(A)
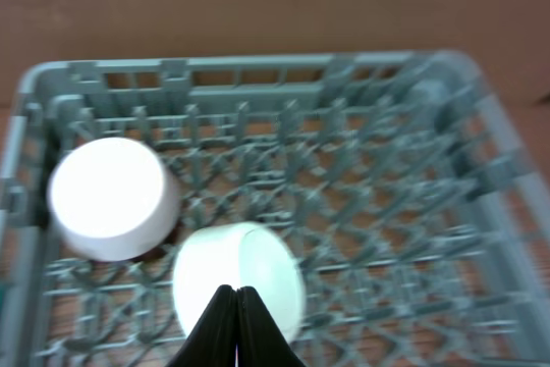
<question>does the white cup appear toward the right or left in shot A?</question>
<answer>Left</answer>
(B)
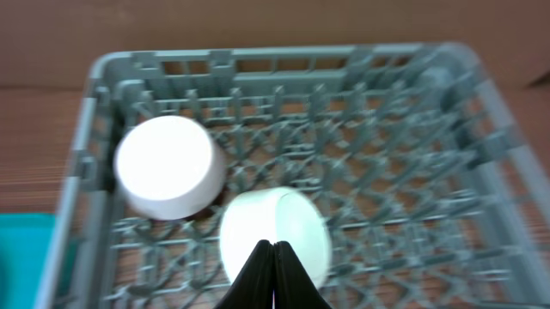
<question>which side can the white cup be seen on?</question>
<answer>Left</answer>
